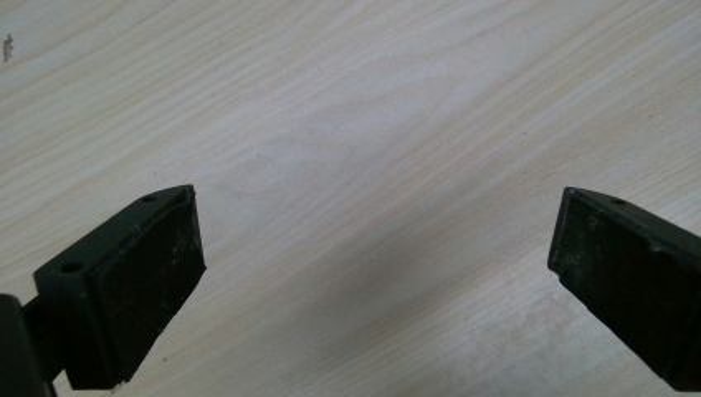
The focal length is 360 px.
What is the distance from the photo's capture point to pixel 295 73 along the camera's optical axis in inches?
6.83

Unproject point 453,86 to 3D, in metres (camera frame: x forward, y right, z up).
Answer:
(0.165, 0.048, 0.052)

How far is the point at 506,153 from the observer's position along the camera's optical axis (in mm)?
158

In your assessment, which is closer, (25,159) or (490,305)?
(490,305)

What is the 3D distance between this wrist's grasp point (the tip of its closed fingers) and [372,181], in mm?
51

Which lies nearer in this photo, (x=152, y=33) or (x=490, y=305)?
(x=490, y=305)

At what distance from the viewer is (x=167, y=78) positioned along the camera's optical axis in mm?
180

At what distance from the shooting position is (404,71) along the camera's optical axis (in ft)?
0.553

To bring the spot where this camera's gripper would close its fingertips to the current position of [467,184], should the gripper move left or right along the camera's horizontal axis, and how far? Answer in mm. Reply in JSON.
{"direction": "right", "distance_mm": 41}

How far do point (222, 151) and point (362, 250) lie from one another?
0.082 metres

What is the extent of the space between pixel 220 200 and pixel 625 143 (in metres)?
0.182

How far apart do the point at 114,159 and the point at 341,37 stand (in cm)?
12.6

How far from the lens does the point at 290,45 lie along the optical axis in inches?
6.93

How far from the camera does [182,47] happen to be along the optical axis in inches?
7.15

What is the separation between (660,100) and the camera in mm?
156

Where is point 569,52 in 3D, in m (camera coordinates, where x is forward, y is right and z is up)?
(0.163, 0.100, 0.067)

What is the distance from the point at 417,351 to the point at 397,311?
18 millimetres

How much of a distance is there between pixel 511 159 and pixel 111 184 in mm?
188

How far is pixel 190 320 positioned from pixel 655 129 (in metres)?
0.220

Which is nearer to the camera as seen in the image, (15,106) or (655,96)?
(655,96)

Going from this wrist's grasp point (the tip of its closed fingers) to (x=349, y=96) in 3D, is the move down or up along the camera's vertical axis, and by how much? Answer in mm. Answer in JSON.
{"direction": "up", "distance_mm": 50}

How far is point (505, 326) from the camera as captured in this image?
0.147 m

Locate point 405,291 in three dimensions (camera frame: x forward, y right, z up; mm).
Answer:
(153, 23, -40)

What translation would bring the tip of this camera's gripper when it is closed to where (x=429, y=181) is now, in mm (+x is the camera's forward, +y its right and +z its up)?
(48, 25, 10)

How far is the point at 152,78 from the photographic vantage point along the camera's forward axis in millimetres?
180
